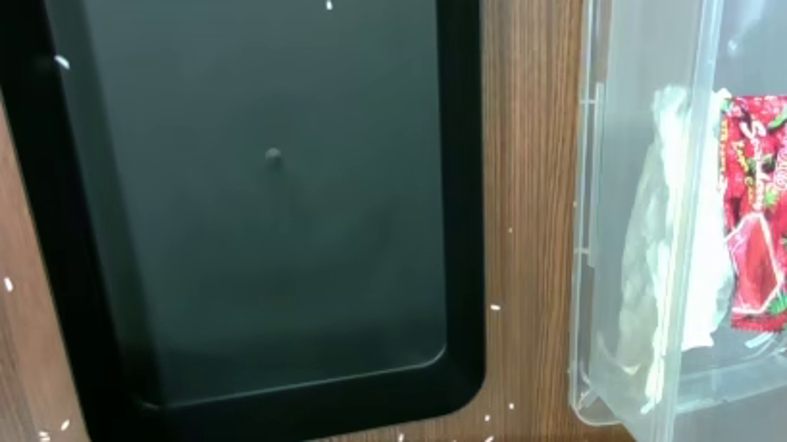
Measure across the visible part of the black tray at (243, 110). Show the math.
Actual size ≈ 20.6 cm
Edges: (28, 195), (482, 190)
Apparent size = √((482 − 28)² + (195 − 190)²) = 454 px
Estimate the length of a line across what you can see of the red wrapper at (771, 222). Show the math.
Actual size ≈ 12.9 cm
Edges: (771, 97), (771, 331)
Apparent size = 331 − 97 = 234 px
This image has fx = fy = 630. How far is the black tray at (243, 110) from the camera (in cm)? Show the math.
Distance = focal length × actual size / apparent size = 630 × 20.6 / 454 = 28.6 cm
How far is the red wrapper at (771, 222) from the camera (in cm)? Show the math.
Distance = focal length × actual size / apparent size = 630 × 12.9 / 234 = 34.7 cm
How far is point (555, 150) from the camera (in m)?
0.345
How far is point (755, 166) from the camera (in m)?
0.339
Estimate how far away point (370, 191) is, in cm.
31.6
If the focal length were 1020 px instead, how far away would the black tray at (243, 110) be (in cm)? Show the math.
Distance = focal length × actual size / apparent size = 1020 × 20.6 / 454 = 46.3 cm
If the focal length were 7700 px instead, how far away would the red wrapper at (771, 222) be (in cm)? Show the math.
Distance = focal length × actual size / apparent size = 7700 × 12.9 / 234 = 424.5 cm
